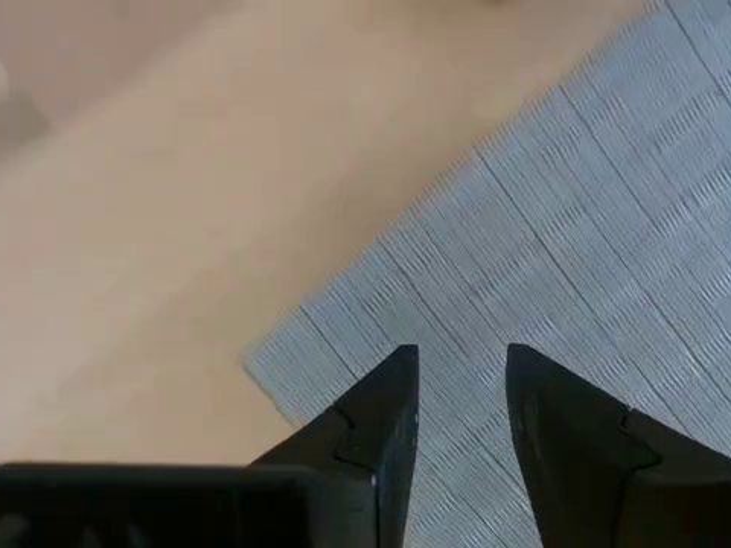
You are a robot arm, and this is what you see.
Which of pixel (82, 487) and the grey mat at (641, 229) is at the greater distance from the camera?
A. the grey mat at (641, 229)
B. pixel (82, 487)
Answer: A.
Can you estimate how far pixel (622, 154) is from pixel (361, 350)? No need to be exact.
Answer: 3 in
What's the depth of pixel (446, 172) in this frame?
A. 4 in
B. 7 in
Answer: A.
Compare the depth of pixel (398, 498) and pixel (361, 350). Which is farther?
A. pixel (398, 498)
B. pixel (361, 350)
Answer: B.
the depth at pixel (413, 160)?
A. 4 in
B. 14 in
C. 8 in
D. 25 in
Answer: A.
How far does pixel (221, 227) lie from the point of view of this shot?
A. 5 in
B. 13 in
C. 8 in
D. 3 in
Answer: A.
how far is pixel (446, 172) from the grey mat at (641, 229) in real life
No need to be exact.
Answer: 2 in
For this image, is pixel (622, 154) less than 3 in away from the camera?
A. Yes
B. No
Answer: B.
